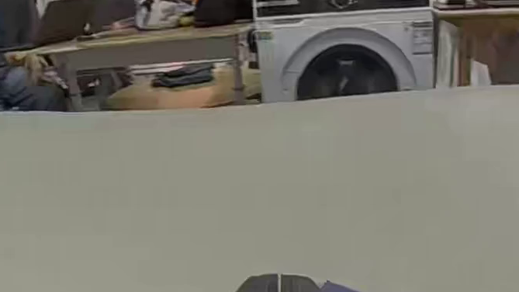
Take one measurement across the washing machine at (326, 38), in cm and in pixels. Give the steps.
True size: about 59.0 cm
Opposite edges: (257, 45), (433, 29)
Size in pixels = sqrt((433 - 257)^2 + (45 - 29)^2) = 177 px
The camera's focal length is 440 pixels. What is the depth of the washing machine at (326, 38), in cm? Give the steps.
Depth = focal length * true size / size in pixels = 440 * 59.0 / 177 = 146.7 cm
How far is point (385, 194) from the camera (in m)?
0.593
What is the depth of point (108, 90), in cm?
204.9
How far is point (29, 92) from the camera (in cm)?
174.9
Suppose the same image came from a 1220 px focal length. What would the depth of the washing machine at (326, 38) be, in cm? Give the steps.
Depth = focal length * true size / size in pixels = 1220 * 59.0 / 177 = 406.7 cm
